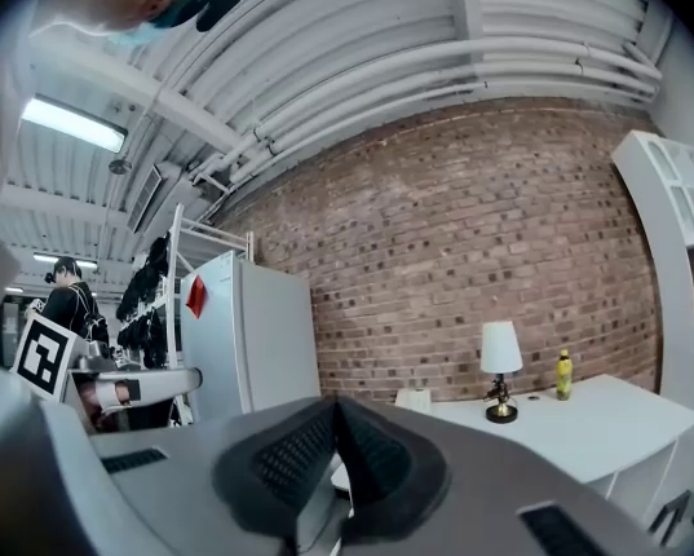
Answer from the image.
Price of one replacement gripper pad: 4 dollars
Q1. What distance separates the surface at 392,348 from the grey refrigerator at 255,342?
A1. 69.7 centimetres

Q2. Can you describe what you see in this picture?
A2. I see a room with a brick wall and a white corrugated ceiling, with a white table holding a lamp and a yellow bottle, a tall pale cabinet or fridge, a person in dark clothes in the background, and my gripper in the foreground.

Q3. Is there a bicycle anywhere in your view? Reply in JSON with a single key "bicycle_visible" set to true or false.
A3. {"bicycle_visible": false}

Q4. Need to know if the point at 414,398 is further from the camera than the lamp at 500,353. (yes/no)
A4. yes

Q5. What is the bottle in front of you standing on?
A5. It is standing on a white table.

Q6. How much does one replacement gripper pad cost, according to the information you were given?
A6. One replacement gripper pad costs 4 dollars.

